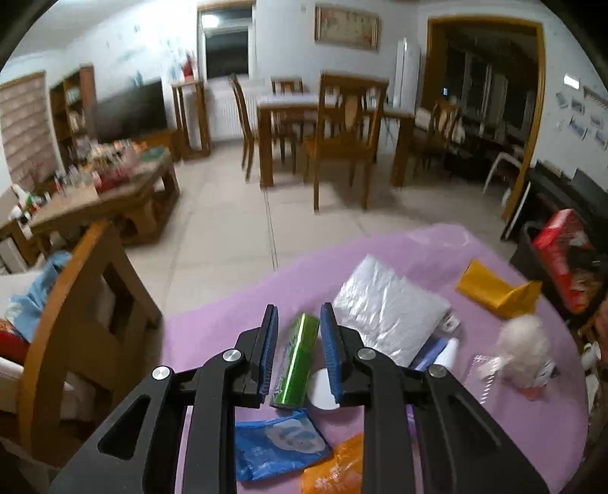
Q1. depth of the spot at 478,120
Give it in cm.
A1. The camera is 272.8 cm from the spot at 478,120.

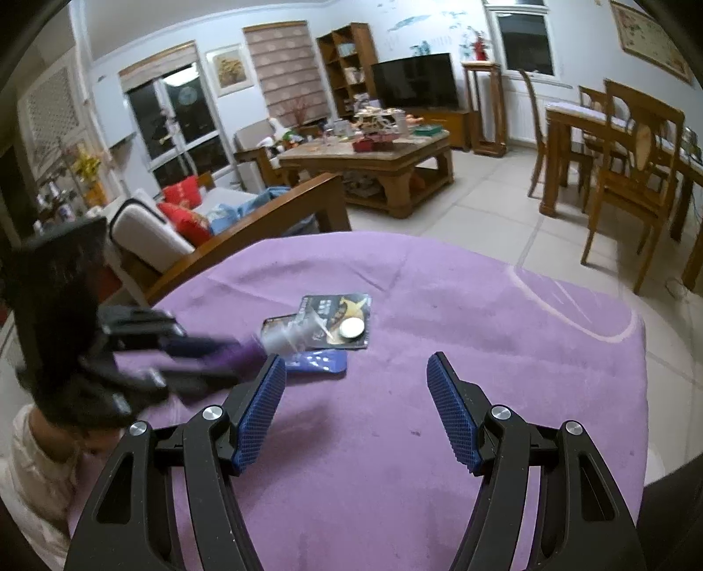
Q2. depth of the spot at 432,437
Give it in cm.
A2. The camera is 14.3 cm from the spot at 432,437.

